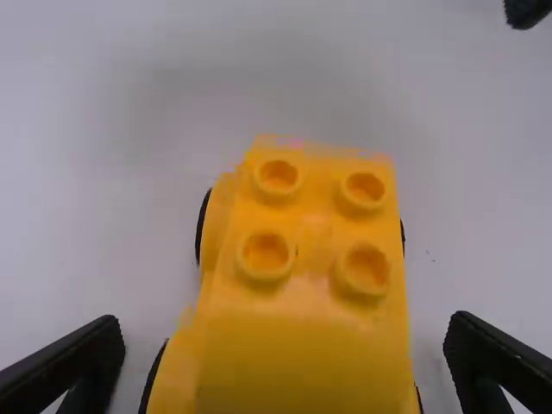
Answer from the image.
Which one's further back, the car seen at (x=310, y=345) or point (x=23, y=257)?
point (x=23, y=257)
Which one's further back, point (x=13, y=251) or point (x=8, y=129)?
point (x=8, y=129)
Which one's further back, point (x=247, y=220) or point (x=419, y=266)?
point (x=419, y=266)
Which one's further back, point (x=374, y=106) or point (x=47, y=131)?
point (x=374, y=106)
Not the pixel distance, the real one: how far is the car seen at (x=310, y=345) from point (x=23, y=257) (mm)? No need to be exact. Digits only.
108
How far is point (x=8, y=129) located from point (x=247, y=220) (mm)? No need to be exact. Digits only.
141
